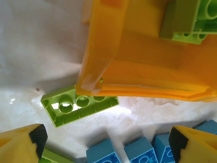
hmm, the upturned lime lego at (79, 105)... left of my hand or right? Left
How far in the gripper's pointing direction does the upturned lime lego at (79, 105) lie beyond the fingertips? 0.031 metres
